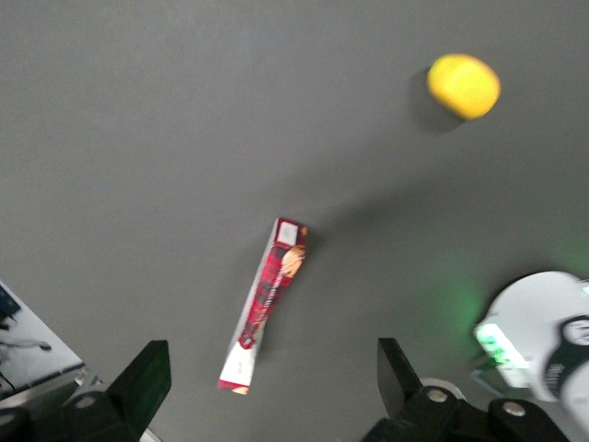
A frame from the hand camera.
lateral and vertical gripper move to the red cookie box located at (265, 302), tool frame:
left by 24 millimetres, down by 81 millimetres
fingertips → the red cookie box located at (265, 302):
265 millimetres
